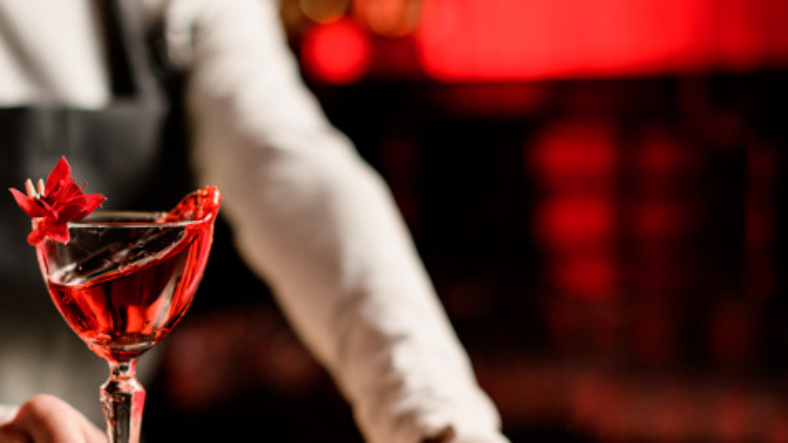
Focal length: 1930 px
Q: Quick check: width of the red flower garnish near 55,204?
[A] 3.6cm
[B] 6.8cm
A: [A]
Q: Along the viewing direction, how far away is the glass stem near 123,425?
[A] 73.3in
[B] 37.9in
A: [B]
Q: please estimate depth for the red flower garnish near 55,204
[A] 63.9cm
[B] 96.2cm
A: [B]
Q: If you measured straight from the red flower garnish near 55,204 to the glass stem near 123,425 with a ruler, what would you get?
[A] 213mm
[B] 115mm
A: [B]
